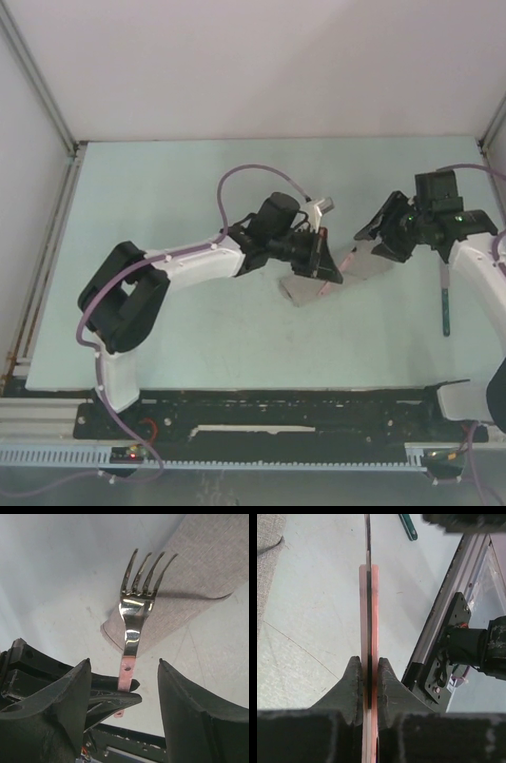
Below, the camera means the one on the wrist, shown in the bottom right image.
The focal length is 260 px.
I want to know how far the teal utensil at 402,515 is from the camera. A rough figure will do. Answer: about 0.34 m
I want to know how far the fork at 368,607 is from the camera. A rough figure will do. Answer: about 0.11 m
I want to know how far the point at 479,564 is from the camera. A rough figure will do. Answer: about 0.55 m
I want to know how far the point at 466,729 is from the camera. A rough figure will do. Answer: about 0.03 m
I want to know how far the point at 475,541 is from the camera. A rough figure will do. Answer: about 0.53 m
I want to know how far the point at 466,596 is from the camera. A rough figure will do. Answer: about 0.51 m
